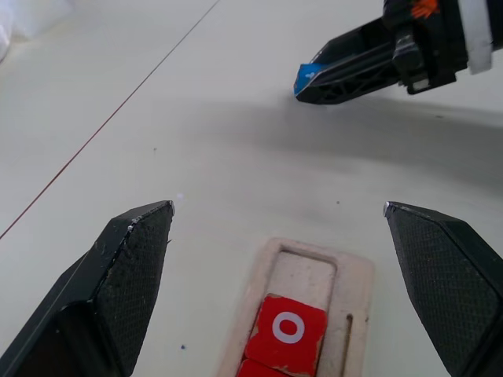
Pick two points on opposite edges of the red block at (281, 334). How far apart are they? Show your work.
True span ≈ 3.1 cm
Edges: (255, 325), (319, 347)
Apparent span = √((319 - 255)² + (347 - 325)²) = 68 px
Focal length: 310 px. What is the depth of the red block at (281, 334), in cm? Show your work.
Depth = focal length · true span / apparent span = 310 · 3.1 / 68 = 14.1 cm
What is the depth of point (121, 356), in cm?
6.6
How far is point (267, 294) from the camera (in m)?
0.156
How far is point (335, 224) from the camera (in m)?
0.185
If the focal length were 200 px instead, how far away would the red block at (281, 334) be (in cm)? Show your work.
Depth = focal length · true span / apparent span = 200 · 3.1 / 68 = 9.1 cm
